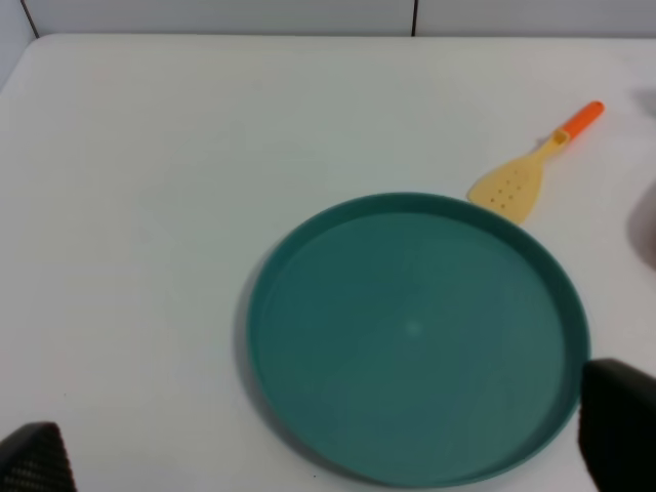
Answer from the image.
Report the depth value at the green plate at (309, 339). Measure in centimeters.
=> About 42.0 centimeters.
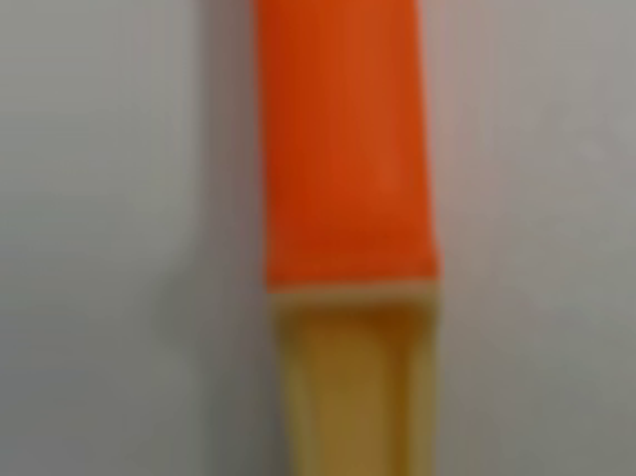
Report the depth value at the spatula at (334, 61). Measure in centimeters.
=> About 11.5 centimeters.
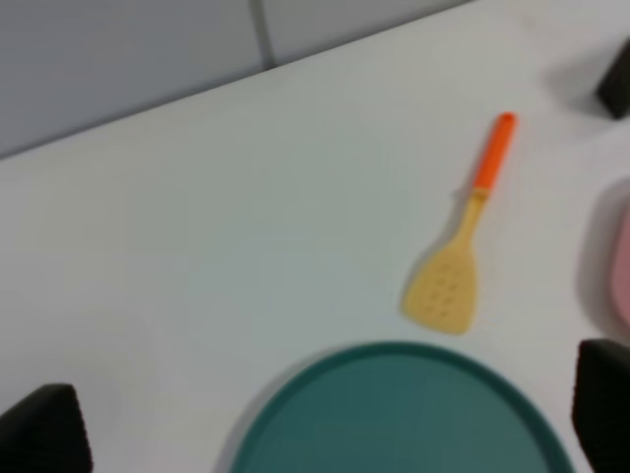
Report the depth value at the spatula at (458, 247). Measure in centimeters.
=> About 44.9 centimeters.
